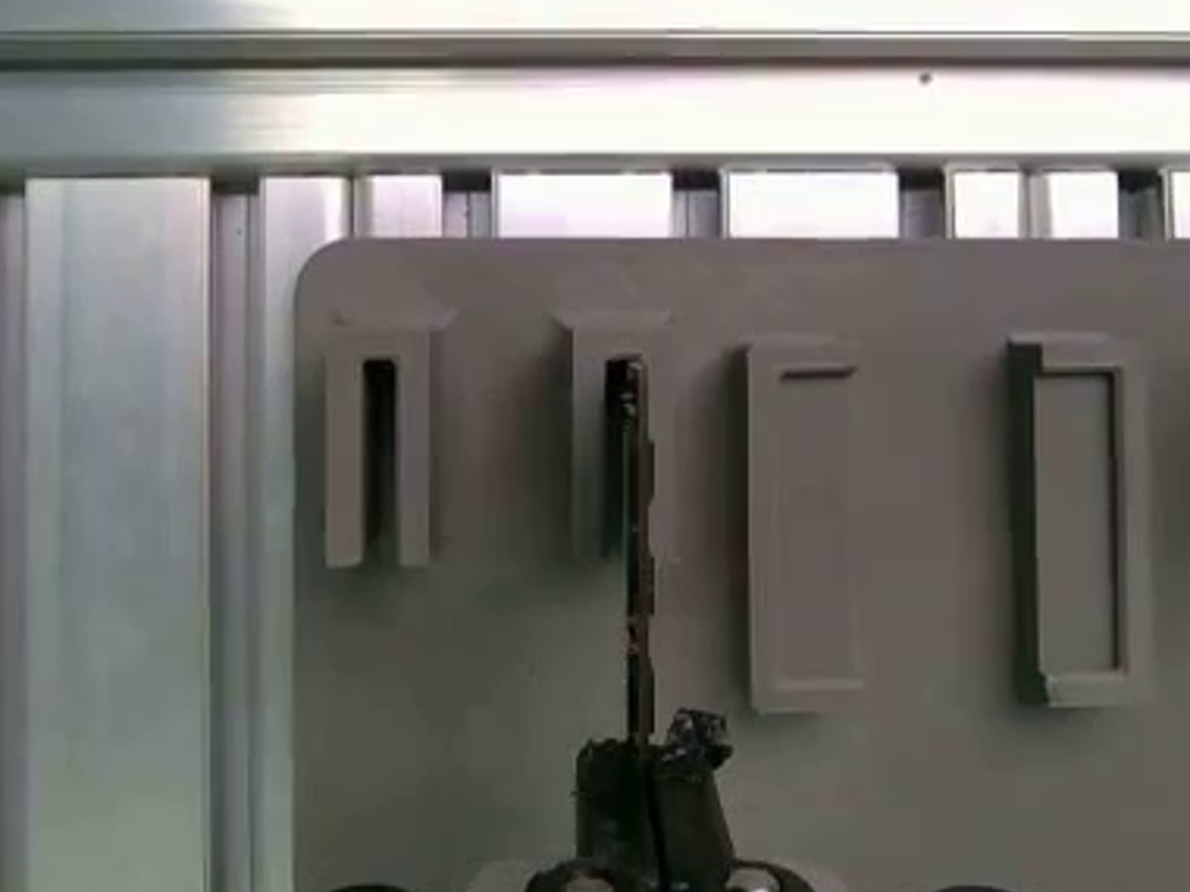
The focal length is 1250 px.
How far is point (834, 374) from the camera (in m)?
0.198
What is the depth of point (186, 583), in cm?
20.8
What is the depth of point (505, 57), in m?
0.216
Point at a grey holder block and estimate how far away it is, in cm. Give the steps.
Pixel: (1078, 389)
Edges: (1076, 337), (1087, 707)
Span in the image = √((1087 - 1076)² + (707 - 337)²) = 370 px
Physical span ≈ 5.9 cm
Depth = focal length · physical span / span in the image = 1250 · 5.9 / 370 = 19.9 cm
